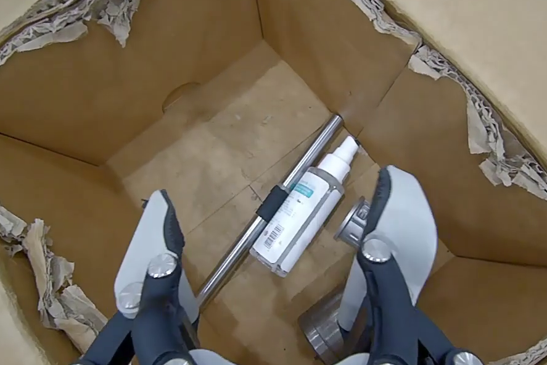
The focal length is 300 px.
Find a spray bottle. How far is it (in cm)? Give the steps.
Position in the image: (311, 201)
Opposite edges: (267, 266), (354, 139)
Size in the image = sqrt((354 - 267)^2 + (266 - 139)^2) = 154 px
Real size ≈ 13.5 cm
Depth = focal length * real size / size in the image = 300 * 13.5 / 154 = 26.3 cm
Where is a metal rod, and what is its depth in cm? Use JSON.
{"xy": [251, 233], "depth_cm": 27.4}
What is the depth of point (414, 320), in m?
0.071
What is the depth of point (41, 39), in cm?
16.6
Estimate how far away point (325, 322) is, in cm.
22.9
